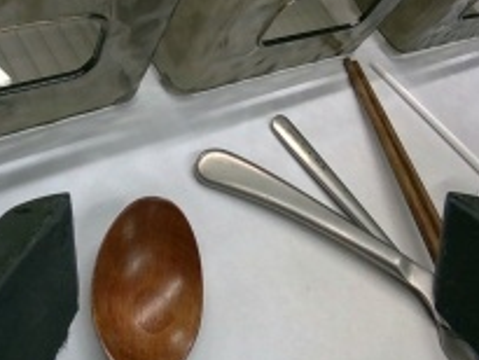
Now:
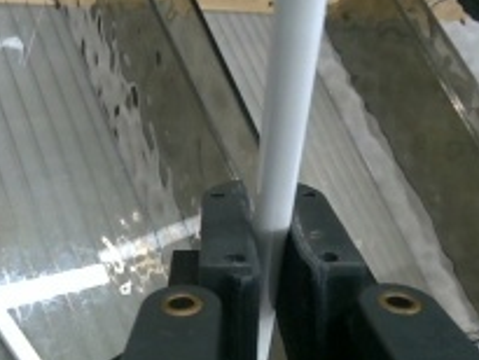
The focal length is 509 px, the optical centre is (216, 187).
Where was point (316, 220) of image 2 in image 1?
on the gripper
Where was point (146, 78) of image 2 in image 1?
out of view
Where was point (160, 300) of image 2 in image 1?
on the gripper
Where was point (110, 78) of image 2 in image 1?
out of view
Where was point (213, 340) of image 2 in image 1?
on the gripper
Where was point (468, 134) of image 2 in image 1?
out of view
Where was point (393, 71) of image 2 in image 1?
out of view
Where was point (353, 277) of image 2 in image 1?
on the gripper
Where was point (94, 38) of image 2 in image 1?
out of view
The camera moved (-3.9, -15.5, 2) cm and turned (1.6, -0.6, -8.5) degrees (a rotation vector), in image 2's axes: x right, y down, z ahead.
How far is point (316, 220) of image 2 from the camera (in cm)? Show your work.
In image 1: it moves with the camera, so can't triangulate
Depth by eye ≈ 9.3 cm
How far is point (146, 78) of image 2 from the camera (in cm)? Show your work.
In image 1: out of view, so can't triangulate
Depth by eye ≈ 22.3 cm
